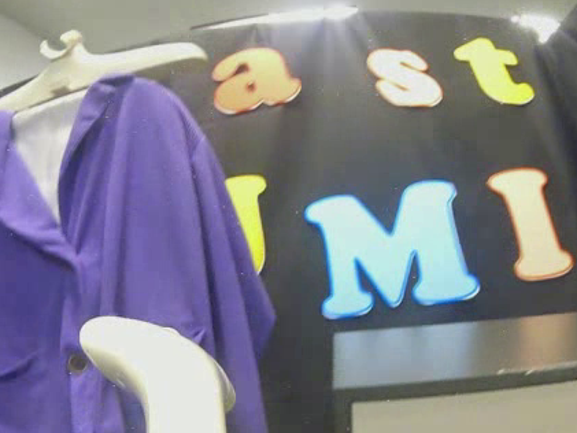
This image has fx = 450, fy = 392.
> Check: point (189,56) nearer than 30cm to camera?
No.
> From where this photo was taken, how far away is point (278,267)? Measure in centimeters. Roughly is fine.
100cm.
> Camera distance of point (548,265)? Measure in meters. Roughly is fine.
0.90m.
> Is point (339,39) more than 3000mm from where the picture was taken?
No.
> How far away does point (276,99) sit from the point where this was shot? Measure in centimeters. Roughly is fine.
115cm.
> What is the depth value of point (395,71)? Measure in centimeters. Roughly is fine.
113cm.
